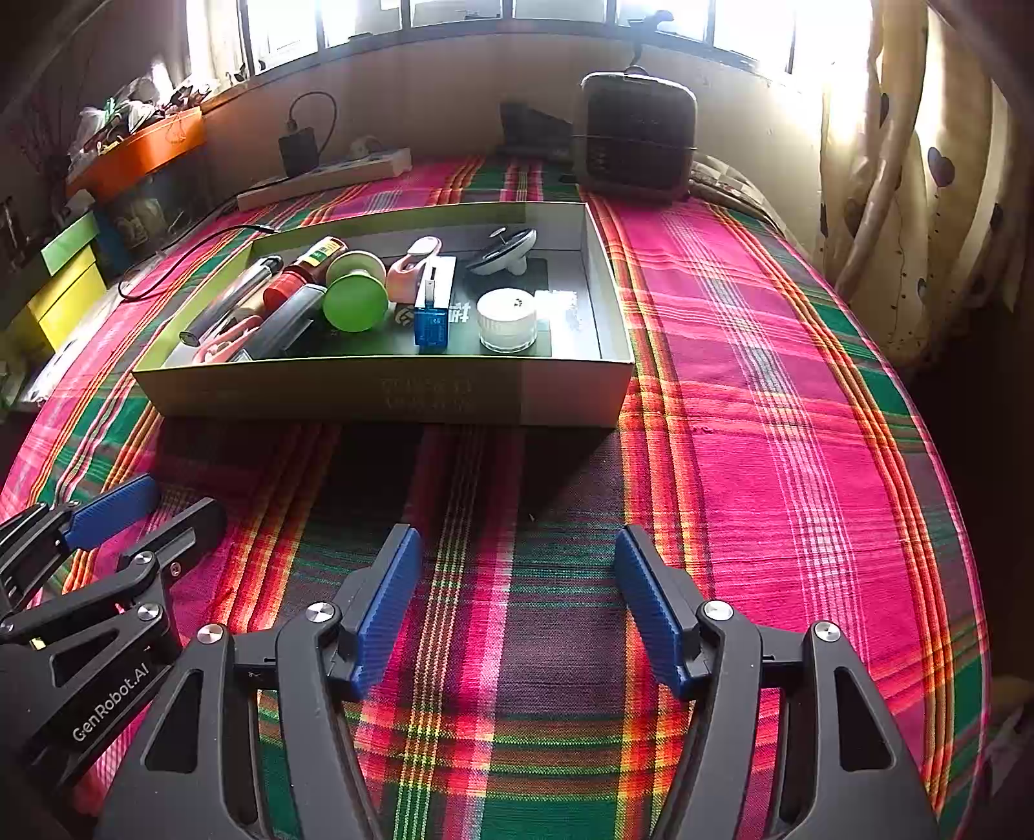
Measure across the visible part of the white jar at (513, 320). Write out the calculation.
Real span ~ 2.6 cm
Opposite edges: (477, 323), (537, 319)
Span in the image = sqrt((537 - 477)**2 + (323 - 319)**2) = 60 px
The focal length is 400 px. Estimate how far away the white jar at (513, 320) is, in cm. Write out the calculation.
Depth = focal length * real span / span in the image = 400 * 2.6 / 60 = 17.3 cm
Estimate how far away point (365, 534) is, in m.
0.13
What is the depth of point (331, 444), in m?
0.15
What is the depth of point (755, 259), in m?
0.27
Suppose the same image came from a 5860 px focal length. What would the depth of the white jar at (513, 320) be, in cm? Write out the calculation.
Depth = focal length * real span / span in the image = 5860 * 2.6 / 60 = 253.9 cm
